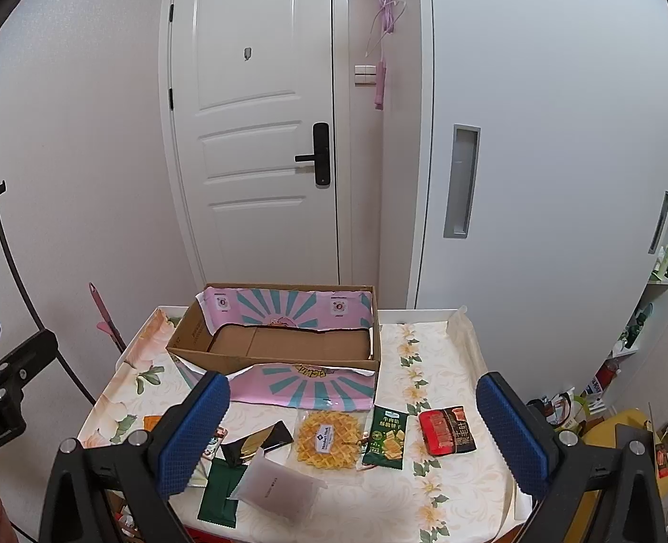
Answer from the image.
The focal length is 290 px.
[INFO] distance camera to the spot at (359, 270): 144.6cm
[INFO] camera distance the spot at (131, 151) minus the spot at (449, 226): 44.7cm
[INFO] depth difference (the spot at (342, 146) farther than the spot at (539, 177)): 73.4cm
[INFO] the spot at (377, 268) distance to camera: 143.2cm
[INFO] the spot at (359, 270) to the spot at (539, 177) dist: 107.7cm
